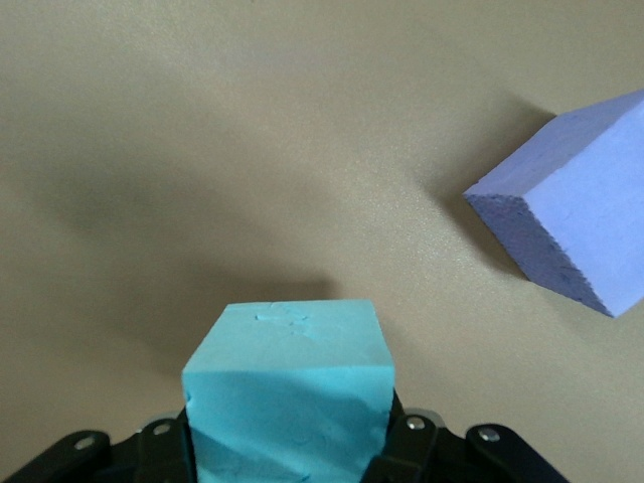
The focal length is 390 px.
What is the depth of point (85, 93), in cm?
18.0
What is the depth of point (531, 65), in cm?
18.7
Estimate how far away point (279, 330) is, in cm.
13.5
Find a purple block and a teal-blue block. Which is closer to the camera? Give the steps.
Purple block: pixel (561, 203), depth: about 13.9 cm
Teal-blue block: pixel (289, 379), depth: about 10.8 cm
Depths: 10.8 < 13.9
Closer to the camera: teal-blue block
